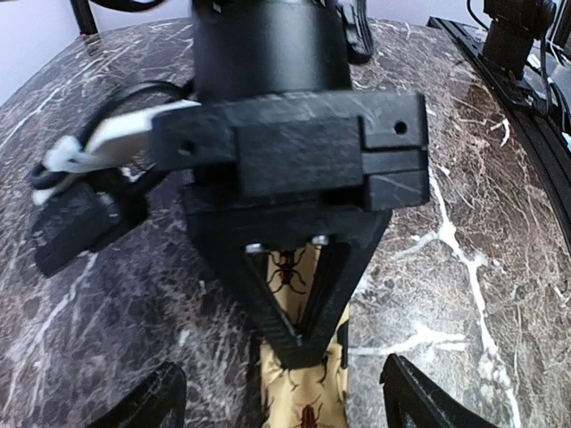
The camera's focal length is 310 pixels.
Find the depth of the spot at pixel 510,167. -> 20.4 centimetres
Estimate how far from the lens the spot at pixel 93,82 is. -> 32.0 centimetres
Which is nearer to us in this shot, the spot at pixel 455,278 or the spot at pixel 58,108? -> the spot at pixel 455,278
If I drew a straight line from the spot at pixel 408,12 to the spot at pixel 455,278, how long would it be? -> 54.0 centimetres
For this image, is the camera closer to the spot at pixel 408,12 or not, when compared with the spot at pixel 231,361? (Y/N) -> N
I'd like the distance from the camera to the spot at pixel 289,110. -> 6.5 centimetres
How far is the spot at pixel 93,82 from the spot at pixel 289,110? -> 38.0 centimetres
